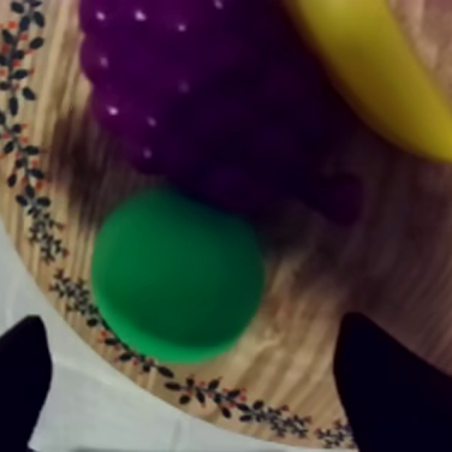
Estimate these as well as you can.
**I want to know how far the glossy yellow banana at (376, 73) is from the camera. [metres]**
0.122 metres

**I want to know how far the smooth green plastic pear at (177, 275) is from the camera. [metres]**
0.151 metres

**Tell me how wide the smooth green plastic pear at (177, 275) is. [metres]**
0.061 metres

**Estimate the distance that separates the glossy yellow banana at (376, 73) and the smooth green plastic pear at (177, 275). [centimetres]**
8.8 centimetres

